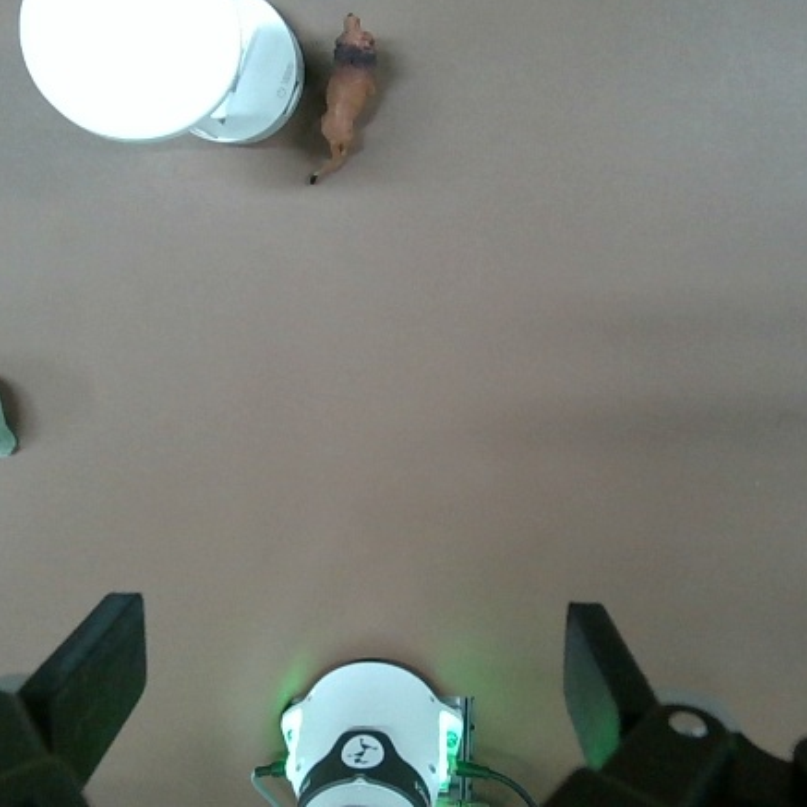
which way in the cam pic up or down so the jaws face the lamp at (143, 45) up
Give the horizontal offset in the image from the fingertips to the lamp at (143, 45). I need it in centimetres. 12.9 to the left
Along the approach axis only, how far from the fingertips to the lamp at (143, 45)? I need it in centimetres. 23.9
